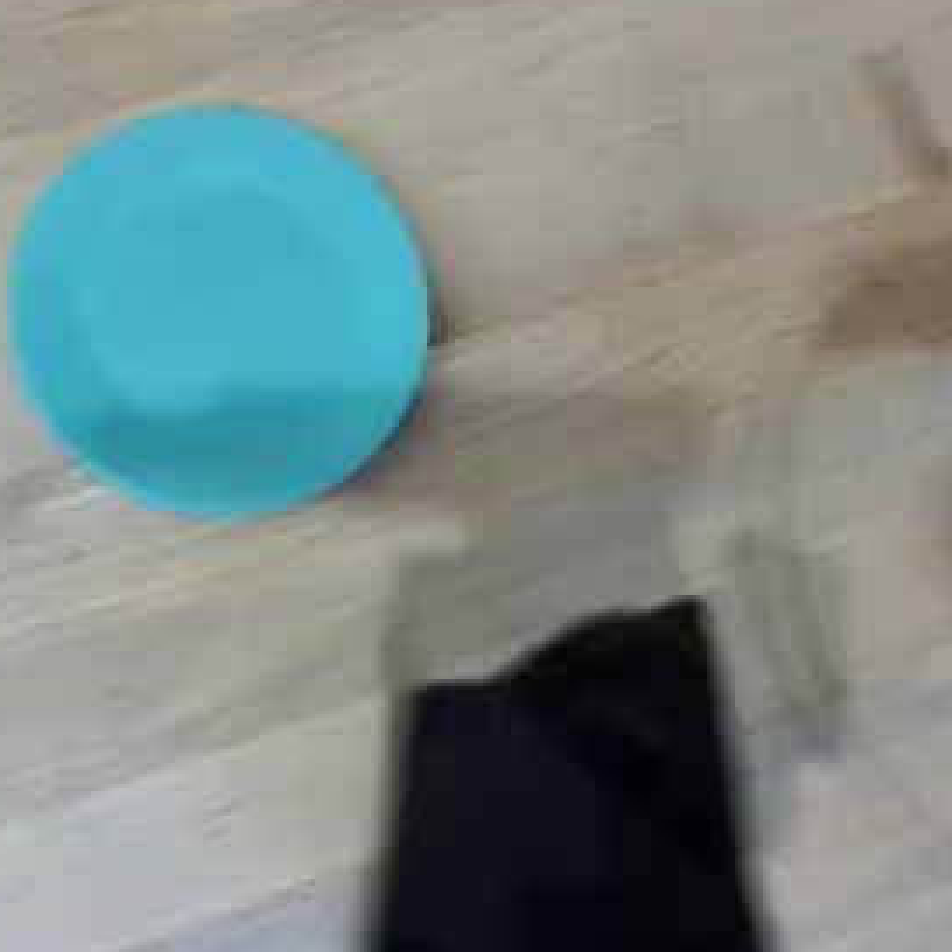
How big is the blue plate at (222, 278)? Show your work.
True size ≈ 11.3 cm
Edges: (15, 311), (425, 311)
Size in pixels = 425 - 15 = 410 px
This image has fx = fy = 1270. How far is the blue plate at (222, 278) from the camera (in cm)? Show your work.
Distance from the camera = focal length * true size / size in pixels = 1270 * 11.3 / 410 = 35.0 cm
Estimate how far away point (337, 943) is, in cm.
37.4
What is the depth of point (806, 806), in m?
0.40
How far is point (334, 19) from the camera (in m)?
0.37
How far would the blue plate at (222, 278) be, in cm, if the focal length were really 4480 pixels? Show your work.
Distance from the camera = focal length * true size / size in pixels = 4480 * 11.3 / 410 = 123.5 cm
